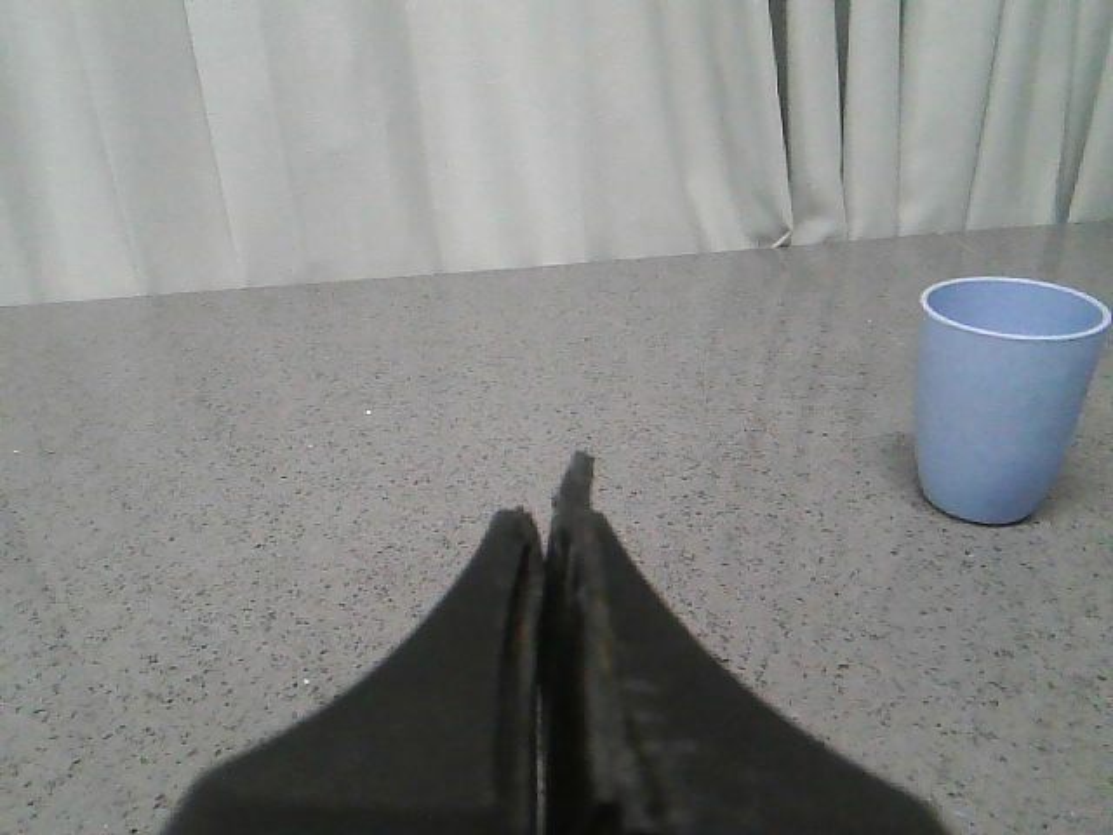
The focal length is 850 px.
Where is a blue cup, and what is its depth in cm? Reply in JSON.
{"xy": [1009, 400], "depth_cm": 38.3}
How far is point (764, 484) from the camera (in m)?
0.463
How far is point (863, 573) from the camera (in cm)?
39.4
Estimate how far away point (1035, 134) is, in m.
0.835
